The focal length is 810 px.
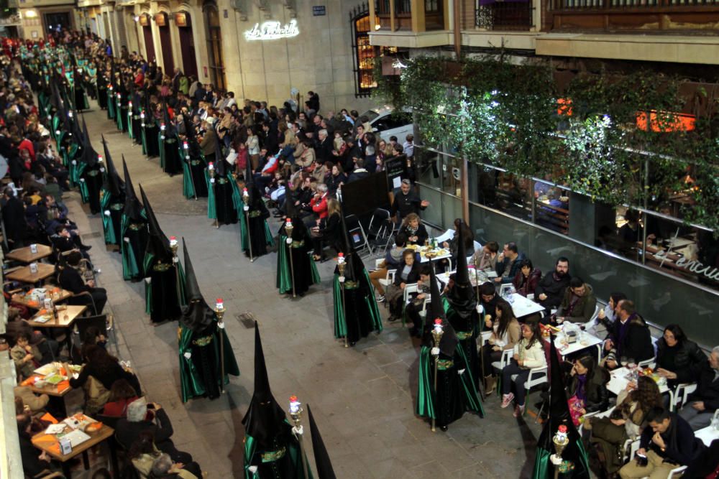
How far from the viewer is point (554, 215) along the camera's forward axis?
13.3 m

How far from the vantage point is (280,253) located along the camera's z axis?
14.0 meters

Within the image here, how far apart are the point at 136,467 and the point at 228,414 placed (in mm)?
2958

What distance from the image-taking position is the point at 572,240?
12867 millimetres

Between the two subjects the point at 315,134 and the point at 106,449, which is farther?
the point at 315,134

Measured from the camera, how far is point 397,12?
49.8 feet

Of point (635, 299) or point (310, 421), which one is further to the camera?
point (635, 299)

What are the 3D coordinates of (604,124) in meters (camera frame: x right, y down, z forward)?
(3.28, -1.54, 10.84)

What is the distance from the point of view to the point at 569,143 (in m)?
11.5

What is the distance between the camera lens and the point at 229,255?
16.6 metres

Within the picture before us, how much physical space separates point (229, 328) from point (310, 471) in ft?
17.4

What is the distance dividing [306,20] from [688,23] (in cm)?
1792

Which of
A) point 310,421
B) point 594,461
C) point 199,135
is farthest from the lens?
point 199,135

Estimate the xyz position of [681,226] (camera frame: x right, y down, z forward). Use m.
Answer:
(4.30, -0.17, 10.82)

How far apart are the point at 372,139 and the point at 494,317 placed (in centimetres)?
812

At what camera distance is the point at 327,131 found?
20406 mm

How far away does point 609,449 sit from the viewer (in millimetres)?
8531

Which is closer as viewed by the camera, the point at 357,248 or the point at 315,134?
the point at 357,248

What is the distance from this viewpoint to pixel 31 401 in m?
9.73

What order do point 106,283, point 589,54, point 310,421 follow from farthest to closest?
point 106,283 > point 589,54 > point 310,421

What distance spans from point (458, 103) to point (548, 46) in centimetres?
309

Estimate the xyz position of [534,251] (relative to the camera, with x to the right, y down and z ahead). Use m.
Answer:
(3.02, 0.21, 13.98)

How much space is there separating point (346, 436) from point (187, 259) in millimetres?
3198
